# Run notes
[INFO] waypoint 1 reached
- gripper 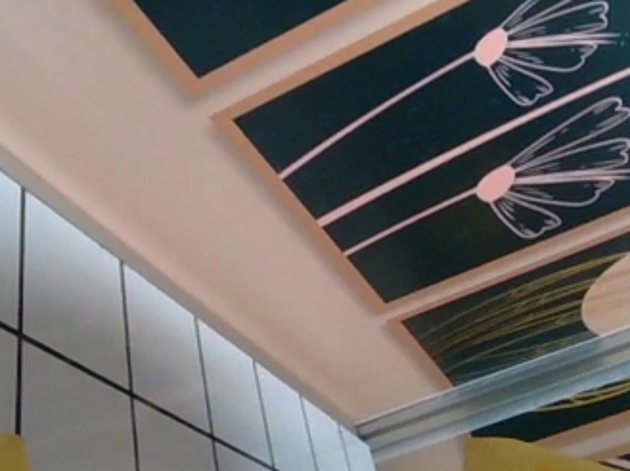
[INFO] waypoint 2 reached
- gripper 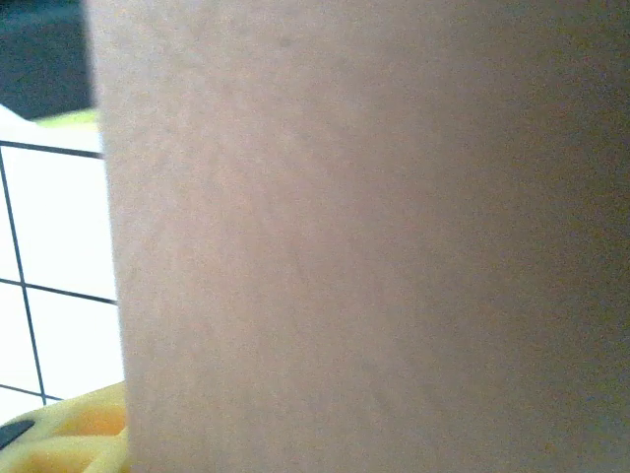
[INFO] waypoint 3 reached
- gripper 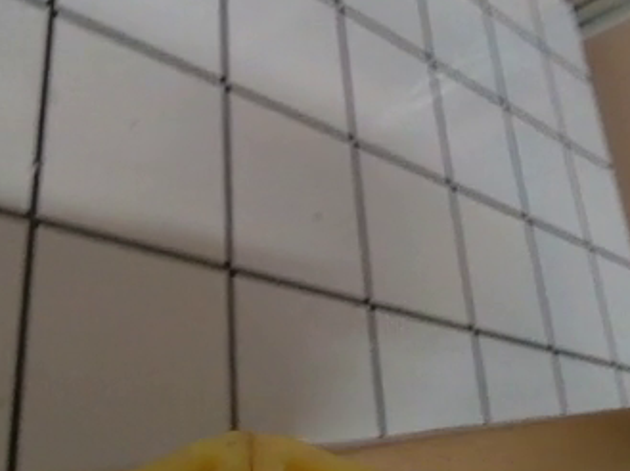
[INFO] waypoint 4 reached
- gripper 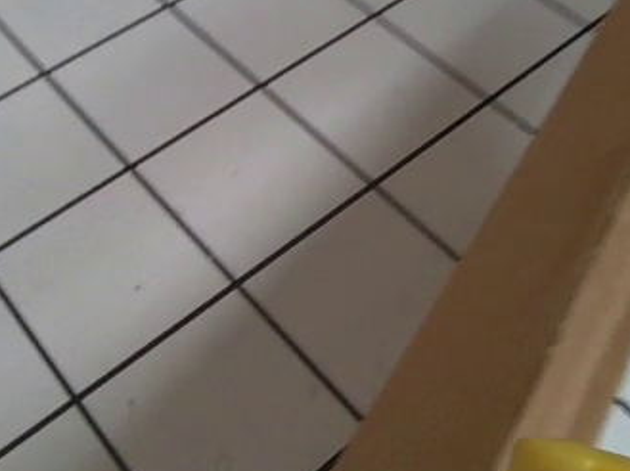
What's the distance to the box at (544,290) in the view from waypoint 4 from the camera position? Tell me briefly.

Roughly 23.0cm from the viewpoint.

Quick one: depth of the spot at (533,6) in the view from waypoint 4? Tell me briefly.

Depth: 52.3cm.

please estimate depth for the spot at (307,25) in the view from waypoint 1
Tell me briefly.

43.8cm from the camera.

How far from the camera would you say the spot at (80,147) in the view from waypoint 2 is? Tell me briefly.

About 23.3cm.

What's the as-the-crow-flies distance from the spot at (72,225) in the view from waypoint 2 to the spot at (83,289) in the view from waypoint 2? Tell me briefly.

~4.6cm

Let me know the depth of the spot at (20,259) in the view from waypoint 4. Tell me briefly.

The spot at (20,259) in the view from waypoint 4 sits about 39.9cm away.

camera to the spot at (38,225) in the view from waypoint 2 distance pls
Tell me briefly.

Roughly 25.7cm.

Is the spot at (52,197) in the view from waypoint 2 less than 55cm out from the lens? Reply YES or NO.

YES

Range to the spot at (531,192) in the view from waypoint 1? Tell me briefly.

About 63.3cm from the camera.

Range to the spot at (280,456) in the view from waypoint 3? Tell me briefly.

Roughly 8.6cm from the viewpoint.

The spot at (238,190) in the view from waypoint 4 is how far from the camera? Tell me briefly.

That's 43.1cm.

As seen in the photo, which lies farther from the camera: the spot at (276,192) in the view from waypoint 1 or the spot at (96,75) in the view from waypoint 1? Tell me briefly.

My answer is the spot at (276,192) in the view from waypoint 1.

